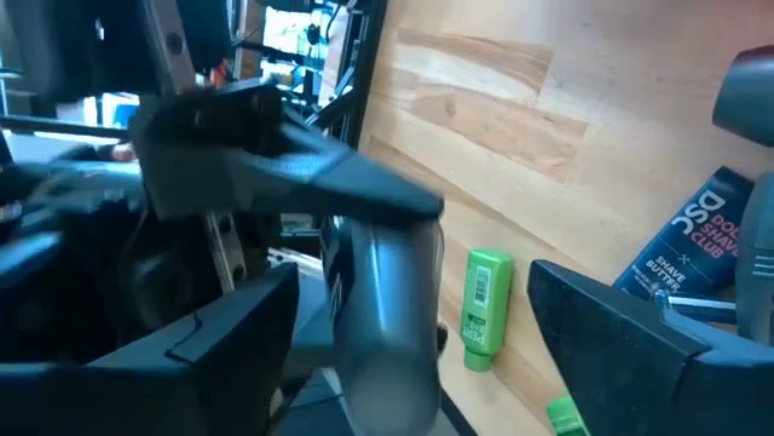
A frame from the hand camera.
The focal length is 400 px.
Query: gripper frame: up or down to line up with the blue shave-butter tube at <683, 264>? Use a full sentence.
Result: In the gripper's frame, pointing straight at the blue shave-butter tube at <683, 264> requires the gripper to move down.
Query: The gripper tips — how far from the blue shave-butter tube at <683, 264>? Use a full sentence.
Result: The Euclidean distance from the gripper fingertips to the blue shave-butter tube at <683, 264> is 16.7 cm.
